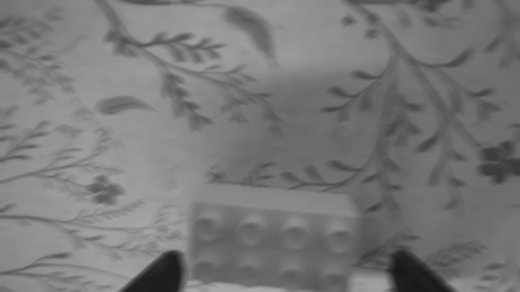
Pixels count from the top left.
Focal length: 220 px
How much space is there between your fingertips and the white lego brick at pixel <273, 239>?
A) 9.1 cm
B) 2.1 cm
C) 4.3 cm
B)
